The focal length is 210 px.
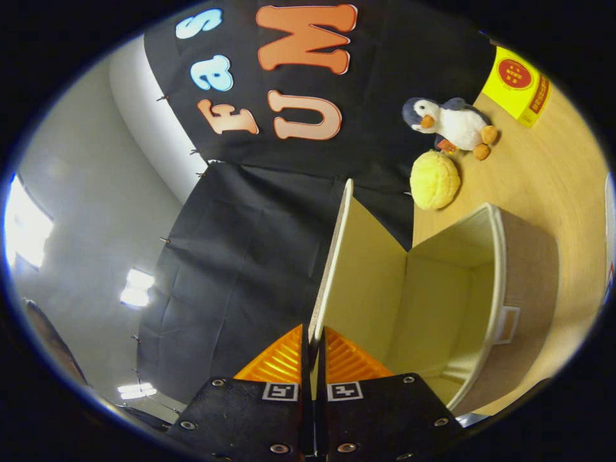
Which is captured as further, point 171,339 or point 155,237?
point 155,237

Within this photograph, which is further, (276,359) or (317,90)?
(317,90)

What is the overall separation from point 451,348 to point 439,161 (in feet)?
1.569

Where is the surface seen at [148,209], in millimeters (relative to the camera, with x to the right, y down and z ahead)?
(-1885, -315, 1960)

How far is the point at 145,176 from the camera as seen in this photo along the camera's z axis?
5.928ft

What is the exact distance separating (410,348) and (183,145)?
6.406 ft

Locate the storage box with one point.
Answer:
(491, 307)

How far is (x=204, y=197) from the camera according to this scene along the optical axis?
3.911ft

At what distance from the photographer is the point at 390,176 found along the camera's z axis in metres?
0.961

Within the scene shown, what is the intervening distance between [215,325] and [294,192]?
897 mm

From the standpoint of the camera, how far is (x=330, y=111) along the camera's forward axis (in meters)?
0.689

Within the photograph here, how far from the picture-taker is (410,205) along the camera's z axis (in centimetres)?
101.3

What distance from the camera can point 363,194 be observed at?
3.502ft

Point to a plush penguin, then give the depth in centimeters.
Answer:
(452, 124), 32.0 centimeters

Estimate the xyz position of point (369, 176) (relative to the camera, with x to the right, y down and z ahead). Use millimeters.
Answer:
(316, -323, 1020)

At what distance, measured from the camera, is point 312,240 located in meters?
1.038

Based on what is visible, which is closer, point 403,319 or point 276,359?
point 276,359

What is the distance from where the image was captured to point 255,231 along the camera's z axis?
42.12 inches

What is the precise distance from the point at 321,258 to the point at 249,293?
39.7cm
